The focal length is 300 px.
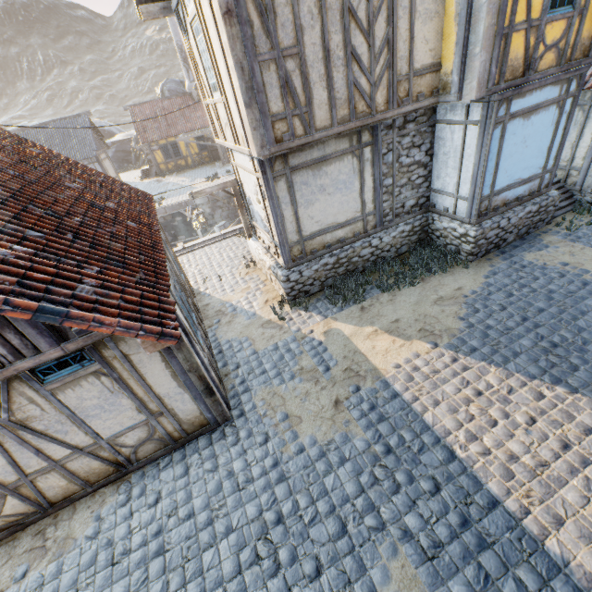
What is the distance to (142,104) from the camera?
2675 centimetres

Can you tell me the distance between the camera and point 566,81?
22.9 ft

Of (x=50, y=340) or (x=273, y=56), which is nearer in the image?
(x=50, y=340)

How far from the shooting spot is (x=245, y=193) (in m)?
9.01

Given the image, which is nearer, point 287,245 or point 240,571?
point 240,571

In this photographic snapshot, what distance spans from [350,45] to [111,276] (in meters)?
5.83

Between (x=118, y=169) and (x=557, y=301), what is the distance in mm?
44024

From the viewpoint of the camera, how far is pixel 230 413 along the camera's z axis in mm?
6004

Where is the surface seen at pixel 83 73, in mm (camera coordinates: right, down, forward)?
(-56389, -59092, 78625)

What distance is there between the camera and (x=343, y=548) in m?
4.00

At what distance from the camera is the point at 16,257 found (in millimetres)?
3238

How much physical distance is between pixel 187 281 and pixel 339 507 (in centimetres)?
726

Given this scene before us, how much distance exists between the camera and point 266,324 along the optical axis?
8000mm

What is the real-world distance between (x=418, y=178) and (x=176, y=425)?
8.63m

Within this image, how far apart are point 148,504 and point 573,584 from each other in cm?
582

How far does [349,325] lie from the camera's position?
7.36 meters

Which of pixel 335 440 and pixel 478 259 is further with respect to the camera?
pixel 478 259

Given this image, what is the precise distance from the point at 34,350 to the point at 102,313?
117cm

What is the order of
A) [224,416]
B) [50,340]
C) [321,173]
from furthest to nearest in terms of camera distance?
[321,173]
[224,416]
[50,340]

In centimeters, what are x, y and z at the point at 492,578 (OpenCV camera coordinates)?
(233, 336, 352)

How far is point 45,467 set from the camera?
182 inches

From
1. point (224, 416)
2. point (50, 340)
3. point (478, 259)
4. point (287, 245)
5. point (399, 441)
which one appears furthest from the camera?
point (478, 259)

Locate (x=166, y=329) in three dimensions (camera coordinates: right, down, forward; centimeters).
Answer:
(-150, 39, 343)
